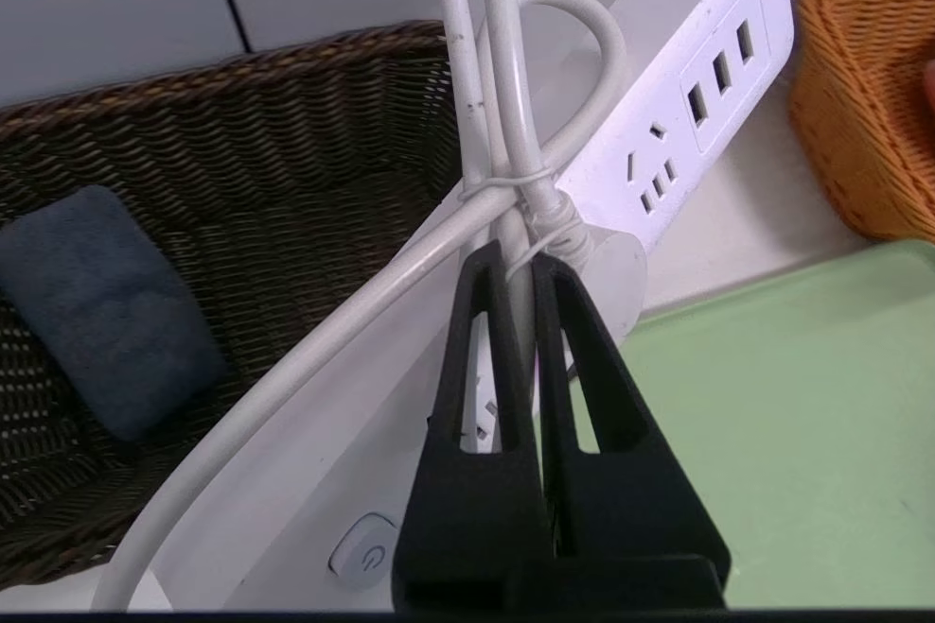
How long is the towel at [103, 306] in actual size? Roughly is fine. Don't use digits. Eleven centimetres
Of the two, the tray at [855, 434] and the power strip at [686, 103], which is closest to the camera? The power strip
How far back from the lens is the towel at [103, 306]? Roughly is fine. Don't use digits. Twenty-nine centimetres
